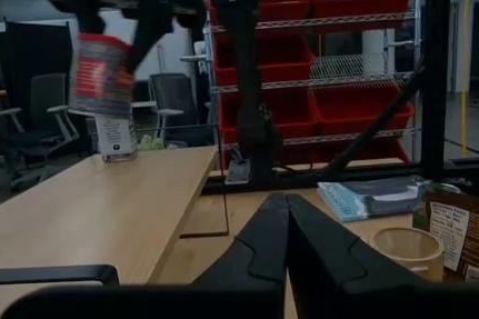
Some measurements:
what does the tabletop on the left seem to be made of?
light wood or wood laminate

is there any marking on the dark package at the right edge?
yes, it has a pale label panel with lines of small print on it.

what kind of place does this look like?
it looks like an indoor workspace or lab with office chairs in the background.

how long the jar at (103, 71) in real life
[cm] Answer in a sentence.
It's 8.3 cm long.

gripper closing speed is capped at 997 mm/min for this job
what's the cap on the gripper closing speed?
the gripper closing speed is capped at 997 mm/min.

